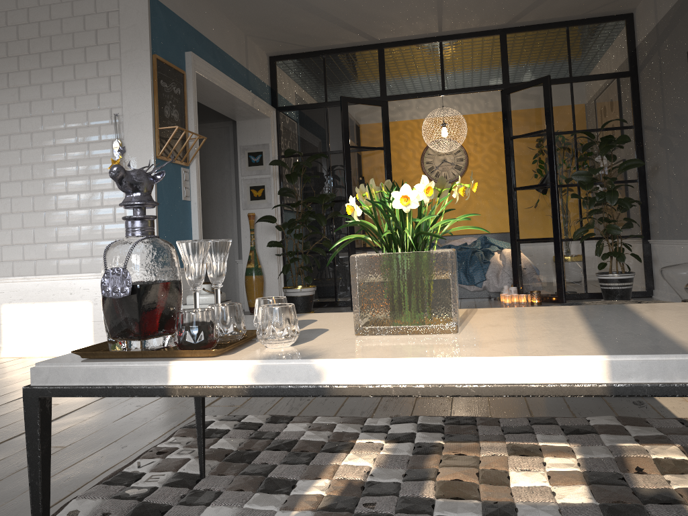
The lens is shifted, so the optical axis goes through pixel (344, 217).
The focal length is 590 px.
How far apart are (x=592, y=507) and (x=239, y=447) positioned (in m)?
1.14

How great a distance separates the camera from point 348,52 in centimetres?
689

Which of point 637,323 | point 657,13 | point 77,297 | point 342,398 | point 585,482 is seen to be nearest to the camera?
point 637,323

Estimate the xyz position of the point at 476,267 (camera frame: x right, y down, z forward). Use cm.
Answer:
(154, 58, 690)

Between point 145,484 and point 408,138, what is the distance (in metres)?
8.05

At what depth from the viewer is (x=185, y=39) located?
16.1 ft

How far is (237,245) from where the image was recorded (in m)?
7.24

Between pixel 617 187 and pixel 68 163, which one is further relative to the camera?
pixel 617 187

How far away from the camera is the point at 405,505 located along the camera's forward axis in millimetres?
1539

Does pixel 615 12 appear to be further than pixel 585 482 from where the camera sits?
Yes

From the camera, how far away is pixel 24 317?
446cm

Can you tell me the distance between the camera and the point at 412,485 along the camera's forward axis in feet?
5.47

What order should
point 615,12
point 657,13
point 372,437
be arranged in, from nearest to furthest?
point 372,437 < point 657,13 < point 615,12

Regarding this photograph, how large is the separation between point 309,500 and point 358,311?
0.67 metres

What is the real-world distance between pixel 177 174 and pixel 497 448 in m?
3.43

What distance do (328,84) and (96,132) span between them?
3189mm

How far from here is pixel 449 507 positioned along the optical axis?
1.52 metres

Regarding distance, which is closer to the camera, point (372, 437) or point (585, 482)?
point (585, 482)

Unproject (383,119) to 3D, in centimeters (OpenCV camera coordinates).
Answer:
(45, -111, 673)

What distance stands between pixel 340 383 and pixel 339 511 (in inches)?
27.3

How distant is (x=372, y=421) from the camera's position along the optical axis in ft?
7.53

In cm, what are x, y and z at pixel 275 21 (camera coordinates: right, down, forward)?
(-70, -198, 600)

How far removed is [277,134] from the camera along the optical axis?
7029 millimetres
